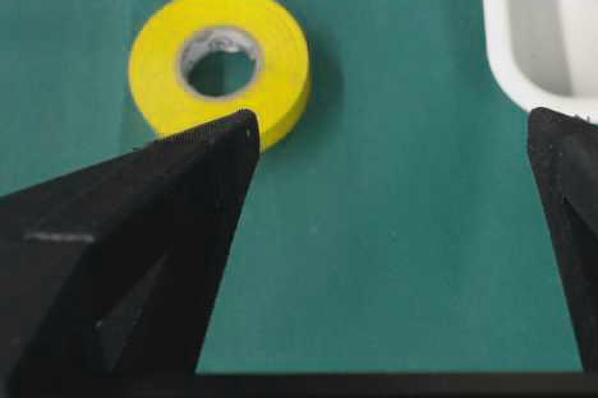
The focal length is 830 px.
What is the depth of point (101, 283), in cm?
9.3
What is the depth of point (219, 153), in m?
0.132
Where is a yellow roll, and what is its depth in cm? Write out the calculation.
Location: (225, 18)
Endpoints: (132, 51), (309, 78)
Apparent size = sqrt((309 - 132)^2 + (78 - 51)^2) = 179 px
Real size ≈ 7.2 cm
Depth = focal length * real size / apparent size = 830 * 7.2 / 179 = 33.4 cm
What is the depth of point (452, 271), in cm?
32.5
